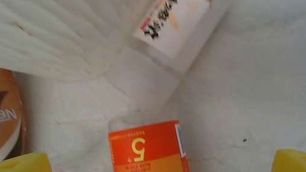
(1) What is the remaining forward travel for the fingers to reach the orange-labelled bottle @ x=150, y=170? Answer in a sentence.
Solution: To be level with the orange-labelled bottle @ x=150, y=170, the gripper must still advance 4.7 centimetres.
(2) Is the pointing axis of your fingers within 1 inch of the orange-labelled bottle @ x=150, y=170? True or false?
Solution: false
